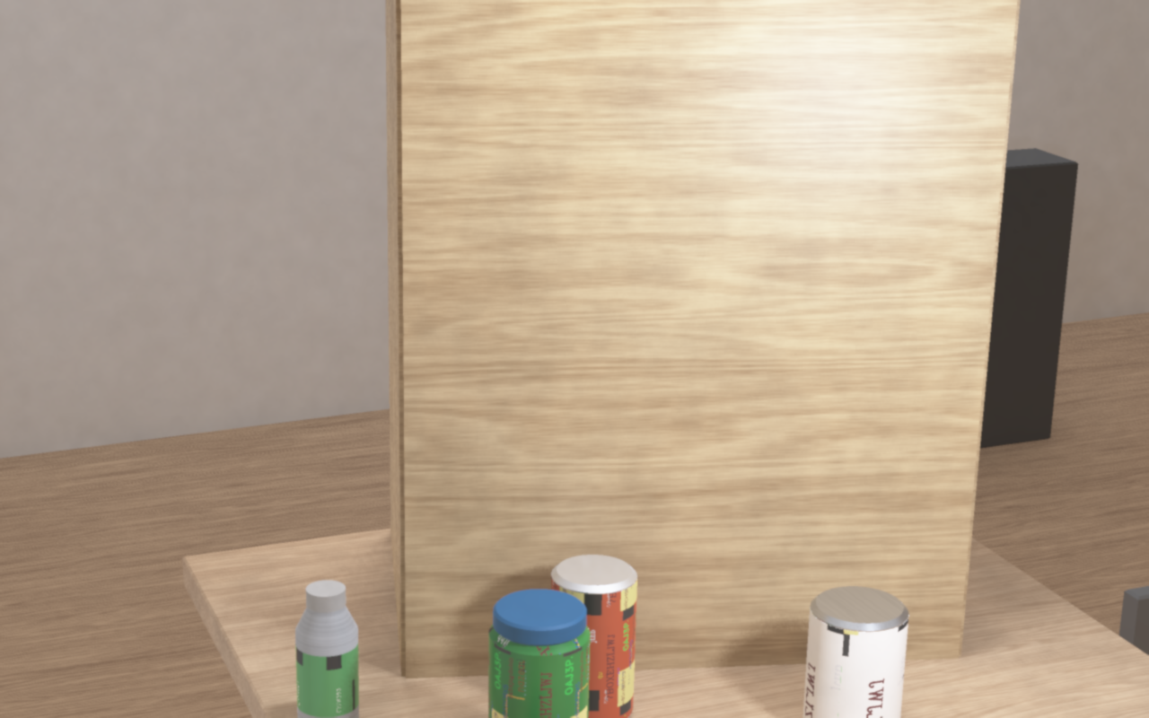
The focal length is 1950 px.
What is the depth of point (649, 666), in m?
1.60
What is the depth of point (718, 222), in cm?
148.9
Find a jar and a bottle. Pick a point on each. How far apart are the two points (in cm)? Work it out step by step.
Jar: at (539, 656), depth ≈ 138.1 cm
Bottle: at (327, 654), depth ≈ 146.6 cm
Offset in the image plane ≈ 16.1 cm
Depth offset = 146.6 - 138.1 = 8.5 cm
Distance = √(offset in the image plane² + depth offset²) = √(16.1² + 8.5²) = 18.2 cm
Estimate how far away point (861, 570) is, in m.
1.59
